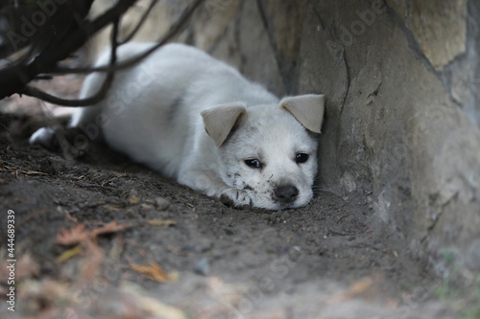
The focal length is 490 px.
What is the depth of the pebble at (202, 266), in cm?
260.5
